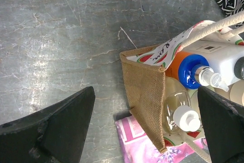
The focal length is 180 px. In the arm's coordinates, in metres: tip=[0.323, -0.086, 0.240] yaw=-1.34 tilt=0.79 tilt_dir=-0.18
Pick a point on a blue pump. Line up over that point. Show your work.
Blue pump: at (193, 72)
Going straight down, the gripper lands at: (104, 57)
Error right in the image ≈ 0.106 m
Error up in the image ≈ -0.012 m
Image right, in the arm's axes = (cos(yaw), sin(yaw)) = (cos(-1.34), sin(-1.34)) = (0.229, -0.973)
Image up, in the arm's axes = (-sin(yaw), cos(yaw)) = (0.973, 0.229)
Move = error right × image right + error up × image up = 0.106 × (0.229, -0.973) + (-0.012) × (0.973, 0.229) = (0.013, -0.106) m
Target = tip + move = (0.323, -0.086) + (0.013, -0.106) = (0.336, -0.192) m
Distance to move = √(0.013² + (-0.106)²) = 0.107 m
Already lined up (within 0.02 m)? 0.107 ≥ 0.02, so no
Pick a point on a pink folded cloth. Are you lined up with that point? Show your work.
Pink folded cloth: at (140, 148)
Going straight down, the gripper lands at: (104, 57)
Error right in the image ≈ 0.058 m
Error up in the image ≈ -0.188 m
Image right, in the arm's axes = (cos(yaw), sin(yaw)) = (cos(-1.34), sin(-1.34)) = (0.229, -0.973)
Image up, in the arm's axes = (-sin(yaw), cos(yaw)) = (0.973, 0.229)
Move = error right × image right + error up × image up = 0.058 × (0.229, -0.973) + (-0.188) × (0.973, 0.229) = (-0.170, -0.099) m
Target = tip + move = (0.323, -0.086) + (-0.170, -0.099) = (0.153, -0.185) m
Distance to move = √((-0.170)² + (-0.099)²) = 0.197 m
Lined up (within 0.02 m)? 0.197 ≥ 0.02, so no
